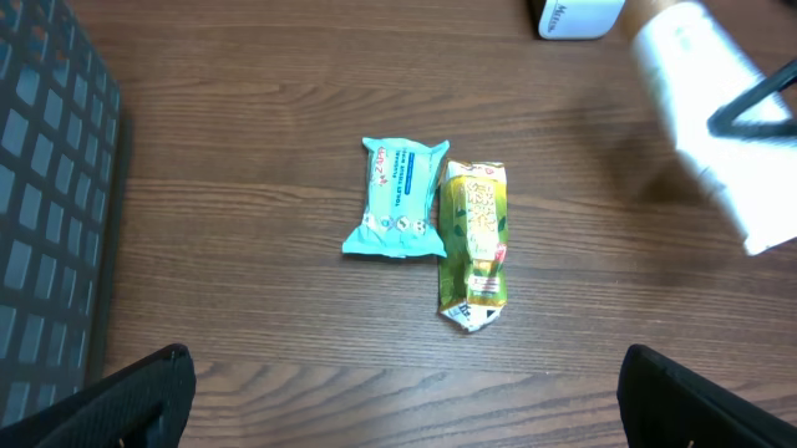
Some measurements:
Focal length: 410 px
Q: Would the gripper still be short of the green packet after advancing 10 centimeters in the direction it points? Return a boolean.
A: True
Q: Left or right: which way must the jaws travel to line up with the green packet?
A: Right.
